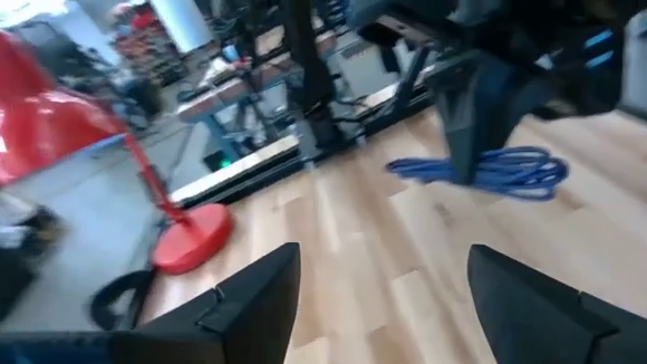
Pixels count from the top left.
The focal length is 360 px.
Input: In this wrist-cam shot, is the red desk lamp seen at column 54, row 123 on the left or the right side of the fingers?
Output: Left
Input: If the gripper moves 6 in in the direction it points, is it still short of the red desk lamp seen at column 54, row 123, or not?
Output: Yes
